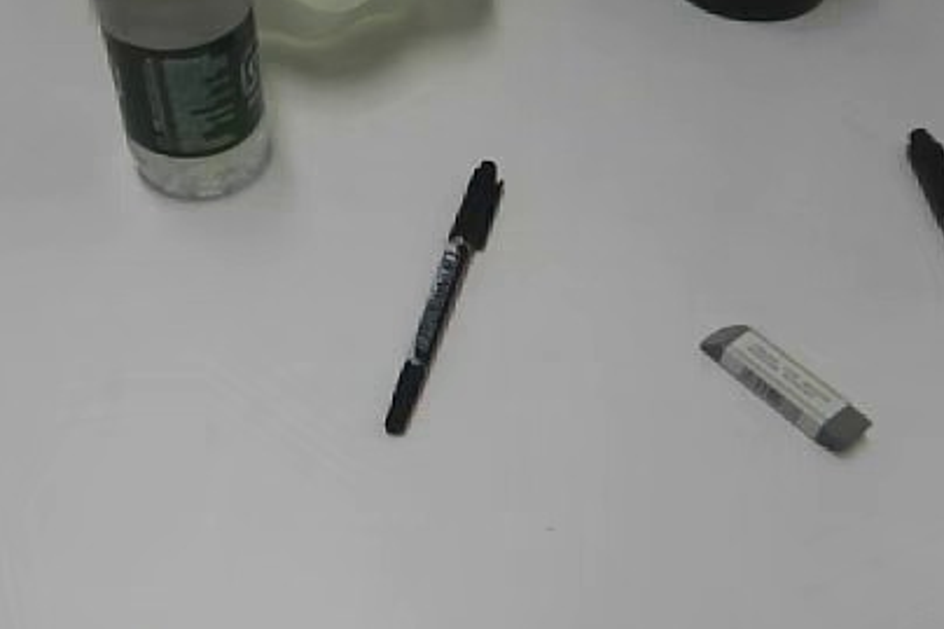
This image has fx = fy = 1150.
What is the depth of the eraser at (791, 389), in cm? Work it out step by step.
Physical size ≈ 6.4 cm
Endpoints: (718, 330), (858, 443)
Size in the image = √((858 - 718)² + (443 - 330)²) = 180 px
Distance = focal length · physical size / size in the image = 1150 · 6.4 / 180 = 40.9 cm
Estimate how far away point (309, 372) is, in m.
0.435
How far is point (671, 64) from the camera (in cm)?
53.4
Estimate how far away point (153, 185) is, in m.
0.494
